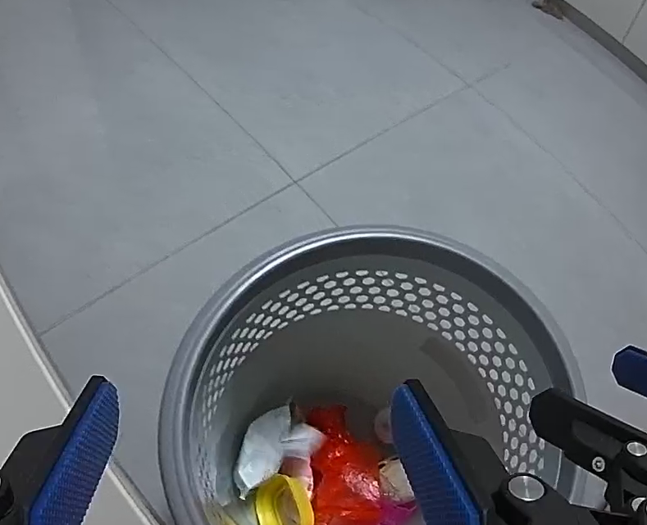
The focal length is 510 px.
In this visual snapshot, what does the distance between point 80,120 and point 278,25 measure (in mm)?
747

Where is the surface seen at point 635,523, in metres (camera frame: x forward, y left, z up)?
(0.072, -0.061, -0.048)

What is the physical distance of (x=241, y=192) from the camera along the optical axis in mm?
1207

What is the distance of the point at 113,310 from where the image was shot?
3.316 ft

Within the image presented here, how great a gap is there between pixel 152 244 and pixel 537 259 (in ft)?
3.150

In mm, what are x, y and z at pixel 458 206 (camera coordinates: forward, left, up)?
(1276, -355, 143)

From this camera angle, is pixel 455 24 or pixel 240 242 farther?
pixel 455 24

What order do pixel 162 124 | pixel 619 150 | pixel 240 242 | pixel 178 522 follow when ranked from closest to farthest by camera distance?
pixel 178 522
pixel 240 242
pixel 162 124
pixel 619 150

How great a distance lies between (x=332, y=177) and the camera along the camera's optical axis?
126.8 cm

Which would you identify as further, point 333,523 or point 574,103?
point 574,103

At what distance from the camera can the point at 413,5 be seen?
5.792 ft

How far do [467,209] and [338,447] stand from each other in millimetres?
950

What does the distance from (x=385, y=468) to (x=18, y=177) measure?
119.5cm

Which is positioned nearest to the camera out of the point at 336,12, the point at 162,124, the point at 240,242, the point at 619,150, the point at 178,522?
the point at 178,522

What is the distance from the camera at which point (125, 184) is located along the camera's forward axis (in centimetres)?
117.7

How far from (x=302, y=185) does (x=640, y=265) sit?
3.338 feet

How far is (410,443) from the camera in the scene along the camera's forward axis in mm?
110

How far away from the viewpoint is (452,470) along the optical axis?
0.291ft

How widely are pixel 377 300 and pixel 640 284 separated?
4.036 feet

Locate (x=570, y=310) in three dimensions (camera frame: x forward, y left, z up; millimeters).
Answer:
(1168, -631, -122)

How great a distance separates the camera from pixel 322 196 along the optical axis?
4.049 ft

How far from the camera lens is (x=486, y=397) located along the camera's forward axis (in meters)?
0.378

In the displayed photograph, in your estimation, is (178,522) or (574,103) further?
(574,103)
